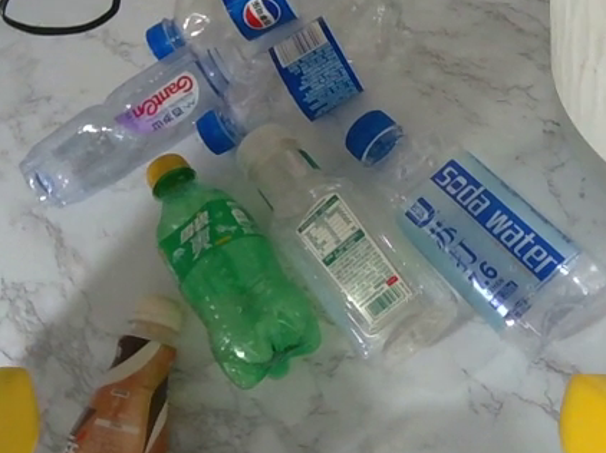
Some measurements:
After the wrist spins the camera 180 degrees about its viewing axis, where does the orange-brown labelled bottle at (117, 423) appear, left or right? right
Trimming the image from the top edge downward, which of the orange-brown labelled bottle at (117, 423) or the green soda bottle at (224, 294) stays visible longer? the orange-brown labelled bottle
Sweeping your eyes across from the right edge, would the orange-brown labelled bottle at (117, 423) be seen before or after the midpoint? after
